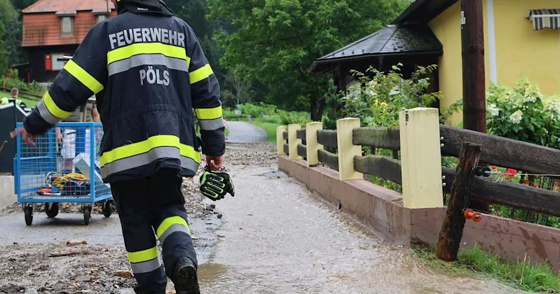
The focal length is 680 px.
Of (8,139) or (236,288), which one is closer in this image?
(236,288)

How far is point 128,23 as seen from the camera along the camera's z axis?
3759 millimetres

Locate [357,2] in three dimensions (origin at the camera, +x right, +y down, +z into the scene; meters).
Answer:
(3.66, -6.87, 32.54)

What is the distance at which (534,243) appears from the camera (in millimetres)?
5400

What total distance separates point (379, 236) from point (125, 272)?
2597mm

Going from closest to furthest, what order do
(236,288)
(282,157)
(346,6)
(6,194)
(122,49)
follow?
(122,49) → (236,288) → (6,194) → (282,157) → (346,6)

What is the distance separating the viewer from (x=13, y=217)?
9368 mm

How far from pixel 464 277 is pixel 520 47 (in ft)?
35.9

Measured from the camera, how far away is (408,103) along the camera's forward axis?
10.6 m

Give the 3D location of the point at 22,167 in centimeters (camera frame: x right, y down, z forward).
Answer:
(-316, 25, 838)

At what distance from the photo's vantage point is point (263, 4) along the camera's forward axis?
33065mm

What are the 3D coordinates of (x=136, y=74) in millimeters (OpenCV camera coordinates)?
(-773, -393, 3687)

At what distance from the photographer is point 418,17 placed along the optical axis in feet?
60.8

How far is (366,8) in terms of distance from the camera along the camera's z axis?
108ft

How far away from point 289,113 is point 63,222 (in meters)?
52.1

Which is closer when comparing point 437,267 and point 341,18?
point 437,267

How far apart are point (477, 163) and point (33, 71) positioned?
67.1 m

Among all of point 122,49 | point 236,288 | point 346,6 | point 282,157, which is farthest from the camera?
point 346,6

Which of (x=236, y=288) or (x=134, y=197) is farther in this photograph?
(x=236, y=288)

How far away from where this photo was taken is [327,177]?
9564 mm

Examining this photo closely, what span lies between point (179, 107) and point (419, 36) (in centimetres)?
1518

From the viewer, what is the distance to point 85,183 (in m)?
8.22

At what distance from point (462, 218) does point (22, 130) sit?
322cm
